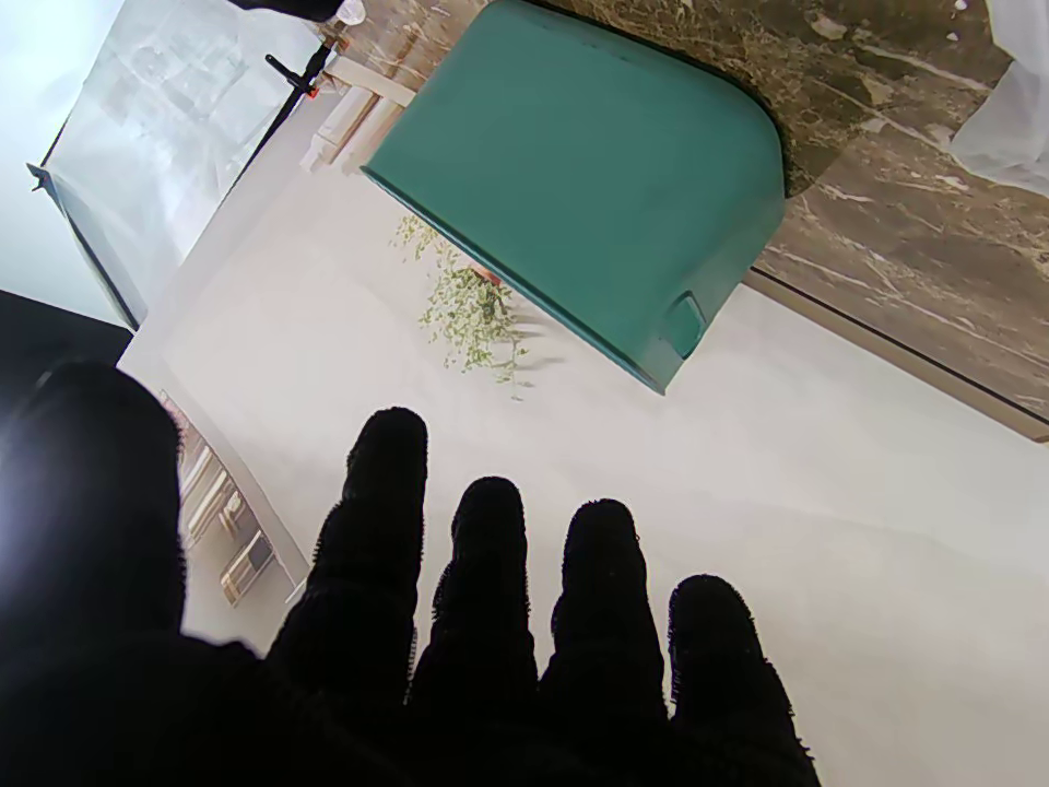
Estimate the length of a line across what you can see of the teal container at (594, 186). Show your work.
Actual size ≈ 14.7 cm
Edge pixels: (509, 284), (679, 53)
Size in pixels = √((679 - 509)² + (284 - 53)²) = 287 px
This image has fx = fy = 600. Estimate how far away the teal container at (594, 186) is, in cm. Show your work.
Distance from the camera = focal length × actual size / size in pixels = 600 × 14.7 / 287 = 30.7 cm
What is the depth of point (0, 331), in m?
3.197
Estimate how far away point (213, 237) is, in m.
1.254
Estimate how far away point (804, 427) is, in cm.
56.4
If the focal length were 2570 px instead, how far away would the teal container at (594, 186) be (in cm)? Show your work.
Distance from the camera = focal length × actual size / size in pixels = 2570 × 14.7 / 287 = 131.6 cm
